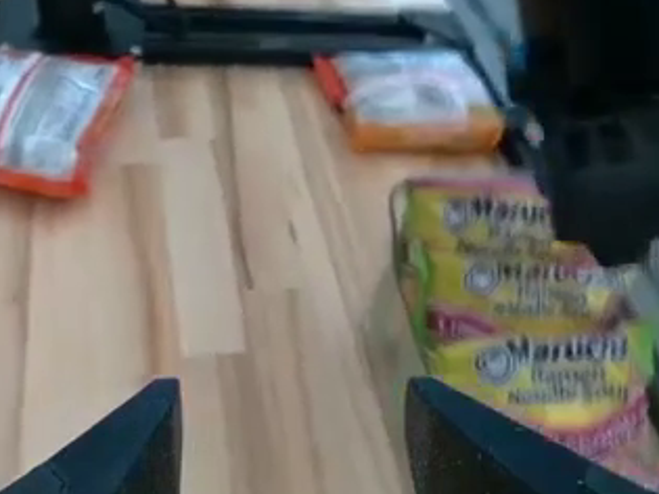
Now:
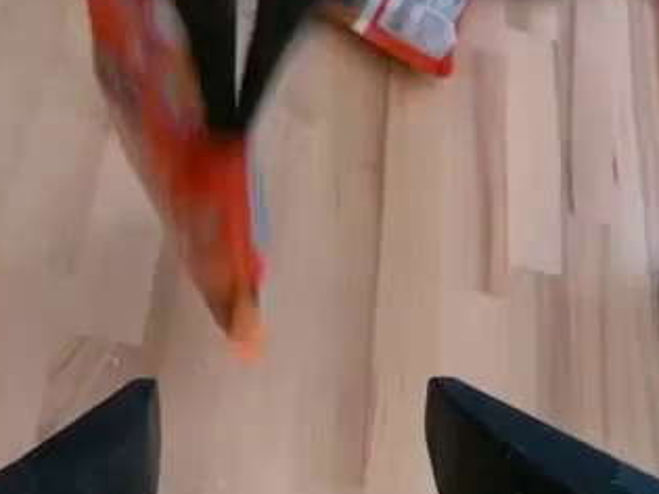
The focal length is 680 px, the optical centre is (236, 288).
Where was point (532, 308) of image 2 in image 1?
[216, 395]
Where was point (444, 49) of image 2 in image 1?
[68, 170]
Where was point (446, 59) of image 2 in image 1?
[78, 180]
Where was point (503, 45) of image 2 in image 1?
[155, 155]
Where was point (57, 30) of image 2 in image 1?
out of view
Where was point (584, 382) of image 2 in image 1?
[291, 458]
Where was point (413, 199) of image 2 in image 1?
[64, 321]
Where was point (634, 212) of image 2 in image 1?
[322, 270]
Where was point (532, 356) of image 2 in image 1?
[222, 447]
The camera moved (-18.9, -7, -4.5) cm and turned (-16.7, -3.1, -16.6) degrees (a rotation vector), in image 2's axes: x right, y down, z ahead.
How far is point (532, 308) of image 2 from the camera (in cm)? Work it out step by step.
In image 1: (216, 395)
Lens distortion: small
Without the rotation = (216, 395) rotated by (16.7, 3.1, 16.6) degrees = (252, 193)
Disparity in x = 252 - 532 = -280 px
Pixels from centre = 252 - 236 = 16 px
Depth = (focal length · move right - pixels from centre · move ahead) / disparity = (680 · (-18.9) - 16 · (-4.5)) / (-280) = (-12852 - (-72)) / (-280) = -12780 / (-280) = 45.6 cm
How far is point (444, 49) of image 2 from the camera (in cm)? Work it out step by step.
In image 1: (68, 170)
Lens distortion: small
Without the rotation = (68, 170) rotated by (16.7, 3.1, 16.6) degrees = (165, -91)
Disparity in x = 165 - 444 = -279 px
Pixels from centre = 165 - 236 = -71 px
Depth = (focal length · move right - pixels from centre · move ahead) / disparity = (680 · (-18.9) - (-71) · (-4.5)) / (-279) = (-12852 - 319.5) / (-279) = -13171.5 / (-279) = 47.2 cm
